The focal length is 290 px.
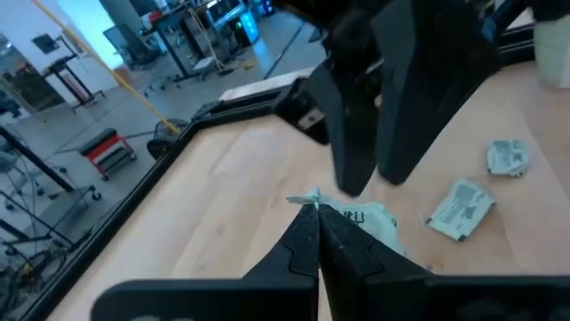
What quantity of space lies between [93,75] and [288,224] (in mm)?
6145

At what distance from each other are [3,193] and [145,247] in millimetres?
3457

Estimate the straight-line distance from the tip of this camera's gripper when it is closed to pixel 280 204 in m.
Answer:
0.245

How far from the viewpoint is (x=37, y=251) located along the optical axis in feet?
7.174

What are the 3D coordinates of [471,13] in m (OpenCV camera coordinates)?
(0.083, -0.067, 0.128)

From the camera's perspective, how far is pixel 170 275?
13.00 inches

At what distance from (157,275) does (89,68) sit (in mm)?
6061

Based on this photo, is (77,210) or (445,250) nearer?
(445,250)

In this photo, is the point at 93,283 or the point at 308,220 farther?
the point at 93,283

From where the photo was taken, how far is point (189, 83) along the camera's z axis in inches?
180.56

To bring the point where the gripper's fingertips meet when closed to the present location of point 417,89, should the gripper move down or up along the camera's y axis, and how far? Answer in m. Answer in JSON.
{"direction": "up", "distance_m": 0.052}

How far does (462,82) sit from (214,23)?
531.1 cm

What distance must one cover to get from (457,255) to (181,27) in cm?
525.3

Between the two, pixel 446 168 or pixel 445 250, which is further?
pixel 446 168

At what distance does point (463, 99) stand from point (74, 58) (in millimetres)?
6276

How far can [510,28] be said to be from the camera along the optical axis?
0.405 metres

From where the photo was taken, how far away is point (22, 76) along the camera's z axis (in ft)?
14.387

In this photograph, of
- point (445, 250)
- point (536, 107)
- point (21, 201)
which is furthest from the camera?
point (21, 201)

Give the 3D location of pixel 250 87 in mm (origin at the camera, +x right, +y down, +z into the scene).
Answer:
(-87, -180, 689)

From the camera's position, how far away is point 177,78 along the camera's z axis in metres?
4.906

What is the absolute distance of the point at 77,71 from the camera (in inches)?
193.04

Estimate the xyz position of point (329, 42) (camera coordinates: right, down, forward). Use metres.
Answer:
(0.025, -0.072, 0.172)

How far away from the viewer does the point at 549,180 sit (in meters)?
0.244

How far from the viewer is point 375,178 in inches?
12.78

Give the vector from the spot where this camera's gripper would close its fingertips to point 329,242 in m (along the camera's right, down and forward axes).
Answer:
(0.002, 0.004, -0.028)

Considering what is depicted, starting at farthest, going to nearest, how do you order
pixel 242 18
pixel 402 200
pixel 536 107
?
pixel 242 18 > pixel 536 107 > pixel 402 200

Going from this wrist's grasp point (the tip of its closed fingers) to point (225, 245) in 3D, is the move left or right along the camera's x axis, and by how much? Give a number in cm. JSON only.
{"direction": "left", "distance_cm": 8.1}
